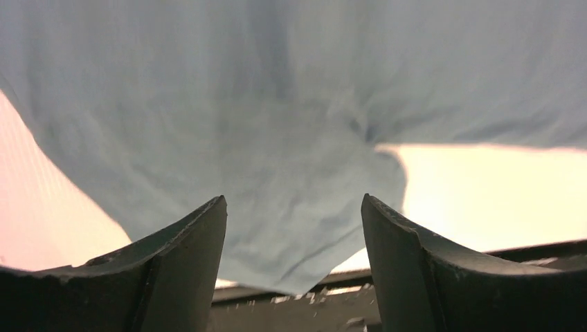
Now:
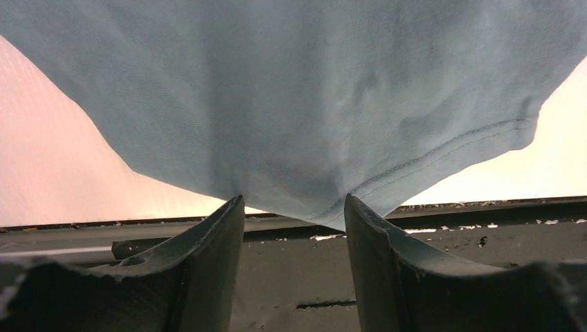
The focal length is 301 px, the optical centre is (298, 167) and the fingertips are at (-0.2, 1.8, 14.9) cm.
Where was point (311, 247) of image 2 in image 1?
[271, 308]
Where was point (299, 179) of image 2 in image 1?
[260, 260]
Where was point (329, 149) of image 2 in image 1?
[277, 240]
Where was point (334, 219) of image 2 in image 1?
[285, 287]
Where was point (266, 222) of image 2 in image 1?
[239, 291]
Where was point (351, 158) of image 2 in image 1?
[292, 245]
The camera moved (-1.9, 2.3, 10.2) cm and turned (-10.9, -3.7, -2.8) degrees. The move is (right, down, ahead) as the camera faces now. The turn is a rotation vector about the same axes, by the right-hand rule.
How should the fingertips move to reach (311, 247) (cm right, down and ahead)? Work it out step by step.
Same point in image 1: (271, 308)
Lens distortion: small
Corrected for the turn = (271, 308) rotated by (10.9, 3.7, 2.8) degrees = (287, 242)
Parallax in x = 287 - 311 = -24 px
Pixels from centre = 287 - 298 = -11 px
Depth = (focal length * move right - pixels from centre * move ahead) / parallax = (301 * (-1.9) - (-11) * 10.2) / (-24) = (-571.9 - (-112.2)) / (-24) = -459.7 / (-24) = 19.2 cm
Right of the camera = (x - centre x) * depth / focal length = (311 - 298) * 19.2 / 301 = 0.8 cm
Down from the camera = (y - centre y) * depth / focal length = (247 - 167) * 19.2 / 301 = 5.1 cm
From the fingertips = (right, down, depth) - fingertips = (0.8, 5.1, 19.2) - (-0.2, 1.8, 14.9) = (1.0, 3.3, 4.3) cm
Between the fingers? no
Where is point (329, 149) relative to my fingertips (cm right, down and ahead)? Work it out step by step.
Same point in image 1: (277, 240)
Lens distortion: small
Corrected for the turn = (277, 240) rotated by (10.9, 3.7, 2.8) degrees = (295, 181)
Parallax in x = 295 - 329 = -34 px
Pixels from centre = 295 - 298 = -3 px
Depth = (focal length * move right - pixels from centre * move ahead) / parallax = (301 * (-1.9) - (-3) * 10.2) / (-34) = (-571.9 - (-30.6)) / (-34) = -541.3 / (-34) = 15.9 cm
Right of the camera = (x - centre x) * depth / focal length = (329 - 298) * 15.9 / 301 = 1.6 cm
Down from the camera = (y - centre y) * depth / focal length = (149 - 167) * 15.9 / 301 = -1.0 cm
From the fingertips = (right, down, depth) - fingertips = (1.6, -1.0, 15.9) - (-0.2, 1.8, 14.9) = (1.8, -2.8, 1.0) cm
Between the fingers? no
